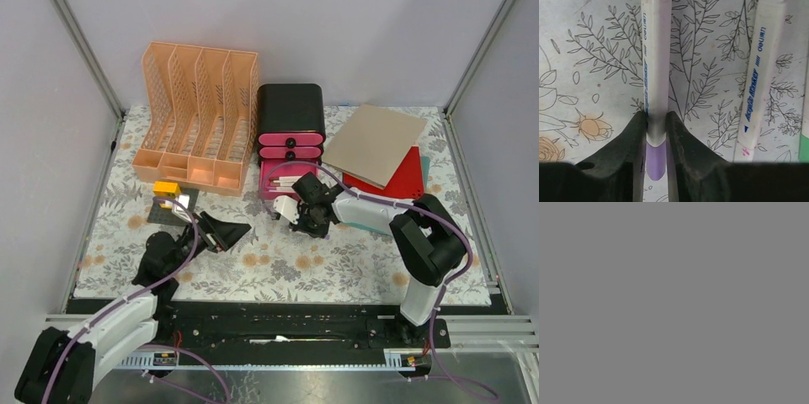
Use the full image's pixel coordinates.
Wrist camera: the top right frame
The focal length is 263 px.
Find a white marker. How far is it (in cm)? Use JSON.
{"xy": [761, 75], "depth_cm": 13.2}
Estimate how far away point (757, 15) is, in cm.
12.2
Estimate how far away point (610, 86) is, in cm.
13.8
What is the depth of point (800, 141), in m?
0.172
